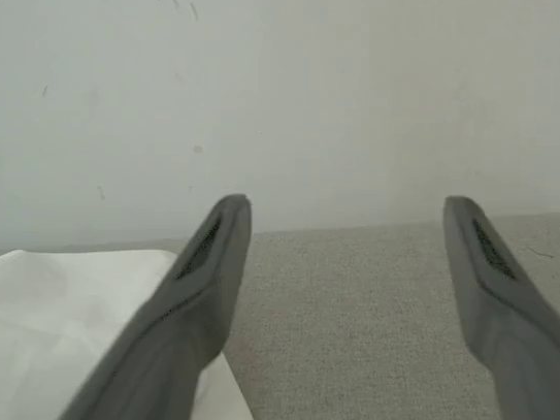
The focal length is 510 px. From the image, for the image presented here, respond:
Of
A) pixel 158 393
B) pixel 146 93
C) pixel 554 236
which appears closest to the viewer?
pixel 158 393

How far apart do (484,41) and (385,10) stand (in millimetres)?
107

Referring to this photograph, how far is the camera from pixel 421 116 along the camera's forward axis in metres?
0.526

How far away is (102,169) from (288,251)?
282mm

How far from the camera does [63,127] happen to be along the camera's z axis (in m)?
0.585

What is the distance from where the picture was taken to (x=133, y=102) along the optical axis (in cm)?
55.9

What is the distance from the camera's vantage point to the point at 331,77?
20.37 inches

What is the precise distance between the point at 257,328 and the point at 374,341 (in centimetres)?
7.7

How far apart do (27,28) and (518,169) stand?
21.43 inches

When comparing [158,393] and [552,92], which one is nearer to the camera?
[158,393]

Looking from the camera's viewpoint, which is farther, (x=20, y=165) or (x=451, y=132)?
(x=20, y=165)

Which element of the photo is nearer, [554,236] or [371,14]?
[554,236]

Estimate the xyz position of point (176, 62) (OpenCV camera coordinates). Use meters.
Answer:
(-0.107, -0.153, 0.530)

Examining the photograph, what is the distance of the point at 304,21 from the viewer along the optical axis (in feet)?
1.609

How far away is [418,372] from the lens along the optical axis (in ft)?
0.970

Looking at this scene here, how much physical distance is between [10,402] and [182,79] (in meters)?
0.376

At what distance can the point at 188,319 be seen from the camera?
86 mm

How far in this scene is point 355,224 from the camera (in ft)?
1.976

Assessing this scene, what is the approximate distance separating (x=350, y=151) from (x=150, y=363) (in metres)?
0.496

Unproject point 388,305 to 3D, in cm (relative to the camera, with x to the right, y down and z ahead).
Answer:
(7.4, 6.6, 35.1)

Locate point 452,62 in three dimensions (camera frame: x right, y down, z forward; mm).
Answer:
(176, -151, 492)

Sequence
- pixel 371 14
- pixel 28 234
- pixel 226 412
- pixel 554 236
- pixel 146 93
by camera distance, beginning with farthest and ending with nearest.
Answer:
pixel 28 234 > pixel 146 93 > pixel 371 14 > pixel 554 236 > pixel 226 412

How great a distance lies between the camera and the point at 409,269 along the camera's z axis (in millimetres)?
391
